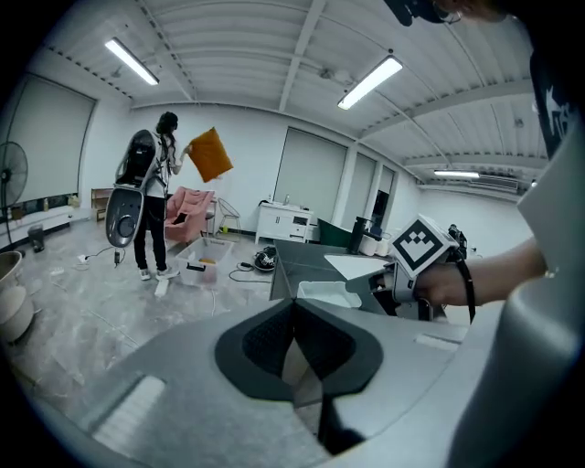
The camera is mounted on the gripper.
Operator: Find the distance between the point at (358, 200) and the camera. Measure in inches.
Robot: I'd say 141.6 inches.
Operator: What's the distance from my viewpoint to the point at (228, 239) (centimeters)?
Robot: 254.0 centimeters or so.
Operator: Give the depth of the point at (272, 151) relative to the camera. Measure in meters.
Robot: 2.712 meters.
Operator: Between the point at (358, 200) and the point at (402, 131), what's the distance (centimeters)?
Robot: Roughly 204.2 centimeters in a straight line.
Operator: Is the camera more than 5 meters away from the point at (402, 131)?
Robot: no
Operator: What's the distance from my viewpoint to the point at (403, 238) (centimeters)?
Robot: Close to 16.1 centimeters.
